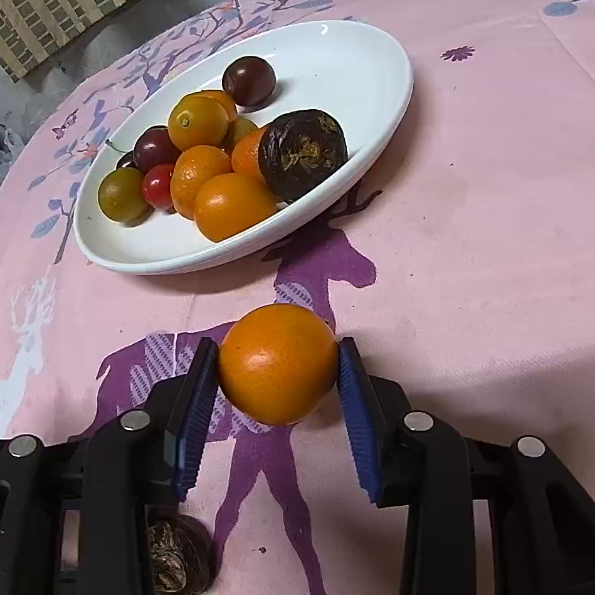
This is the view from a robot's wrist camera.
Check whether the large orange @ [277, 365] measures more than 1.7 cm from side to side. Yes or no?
Yes
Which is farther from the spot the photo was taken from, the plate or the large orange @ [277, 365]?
plate
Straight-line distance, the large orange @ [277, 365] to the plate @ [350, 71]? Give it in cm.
22.9
